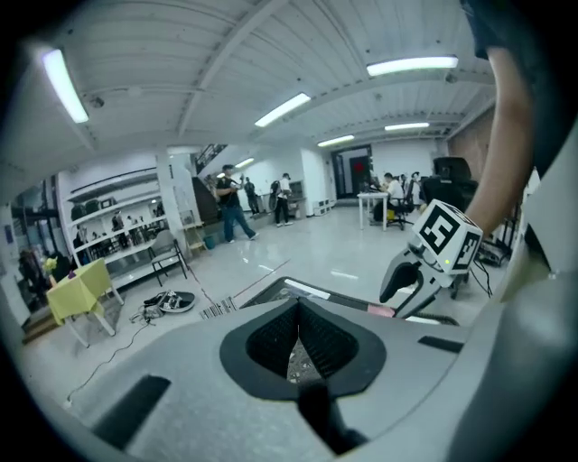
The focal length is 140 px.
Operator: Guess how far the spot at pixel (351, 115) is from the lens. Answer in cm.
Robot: 285
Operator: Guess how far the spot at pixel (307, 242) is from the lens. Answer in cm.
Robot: 258
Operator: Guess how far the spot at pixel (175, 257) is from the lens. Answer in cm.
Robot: 211
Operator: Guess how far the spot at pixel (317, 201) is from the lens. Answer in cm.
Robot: 466
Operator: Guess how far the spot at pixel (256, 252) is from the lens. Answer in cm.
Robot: 243
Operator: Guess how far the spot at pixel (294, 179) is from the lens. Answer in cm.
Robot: 443
